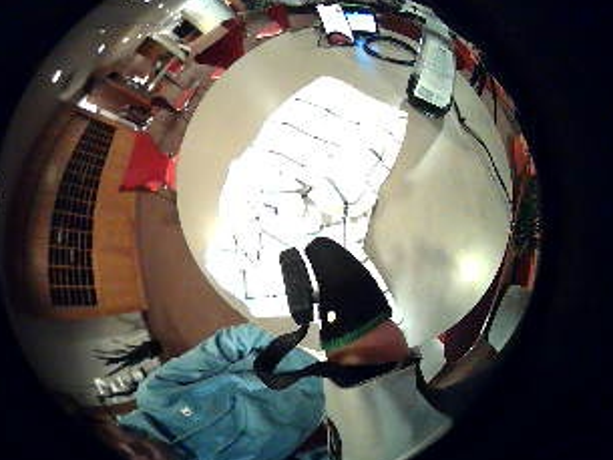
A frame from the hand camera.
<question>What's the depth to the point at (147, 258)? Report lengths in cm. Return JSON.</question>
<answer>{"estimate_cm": 153.6}</answer>
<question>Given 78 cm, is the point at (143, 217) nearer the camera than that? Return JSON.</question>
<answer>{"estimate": false}</answer>
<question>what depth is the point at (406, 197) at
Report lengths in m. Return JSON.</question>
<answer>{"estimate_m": 0.205}</answer>
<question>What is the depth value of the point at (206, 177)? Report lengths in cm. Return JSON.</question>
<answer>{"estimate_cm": 31.0}</answer>
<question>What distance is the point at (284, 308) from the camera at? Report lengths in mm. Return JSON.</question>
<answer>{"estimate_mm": 223}</answer>
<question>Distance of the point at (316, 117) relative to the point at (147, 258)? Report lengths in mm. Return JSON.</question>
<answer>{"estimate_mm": 2769}</answer>
